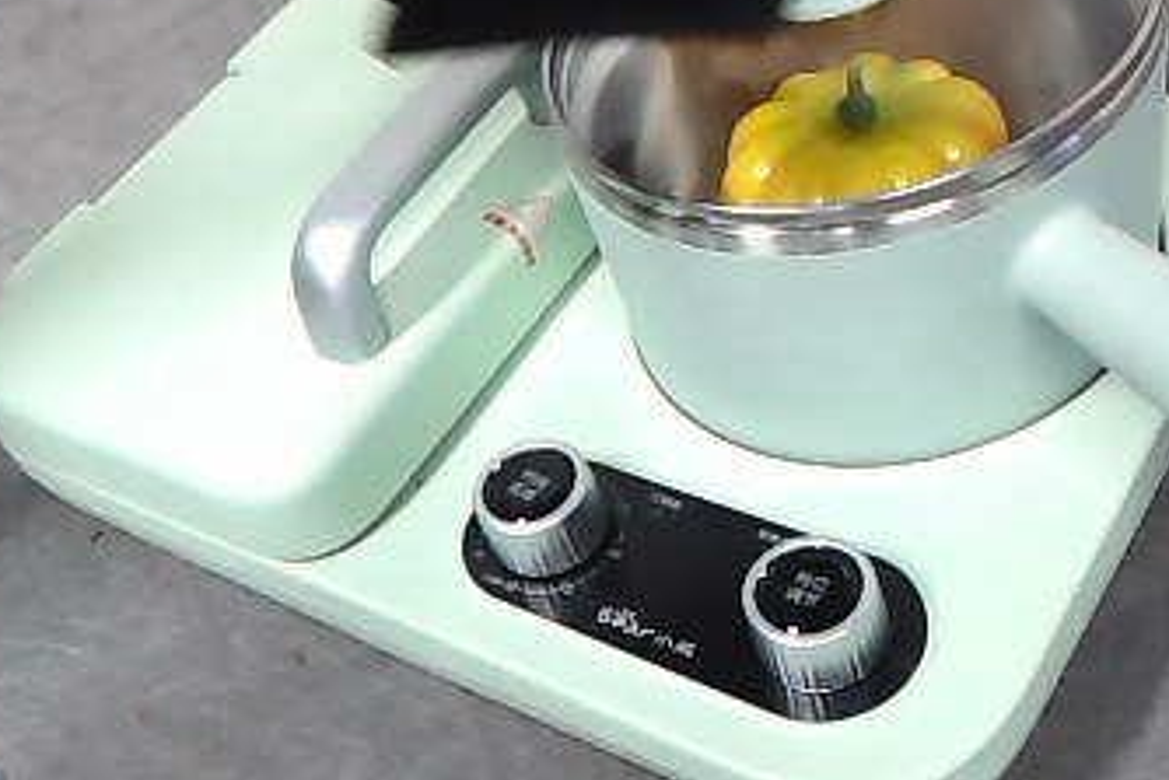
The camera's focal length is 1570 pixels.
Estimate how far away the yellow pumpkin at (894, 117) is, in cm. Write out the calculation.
True size ≈ 7.2 cm
Endpoints: (730, 158), (988, 94)
Size in pixels = √((988 − 730)² + (158 − 94)²) = 266 px
Distance from the camera = focal length × true size / size in pixels = 1570 × 7.2 / 266 = 42.5 cm
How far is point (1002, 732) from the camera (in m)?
0.366
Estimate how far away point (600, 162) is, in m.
0.386
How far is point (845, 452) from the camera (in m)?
0.417
